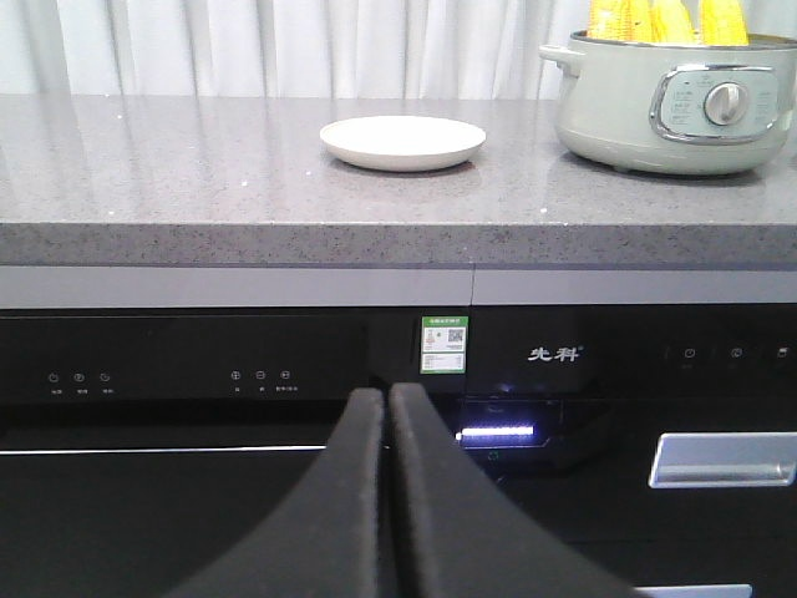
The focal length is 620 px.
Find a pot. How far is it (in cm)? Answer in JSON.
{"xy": [643, 106], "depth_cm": 61.8}
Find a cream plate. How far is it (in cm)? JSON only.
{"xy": [441, 137], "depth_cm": 78.3}
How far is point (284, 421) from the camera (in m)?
0.636
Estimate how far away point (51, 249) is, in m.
0.542
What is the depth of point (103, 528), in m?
0.677
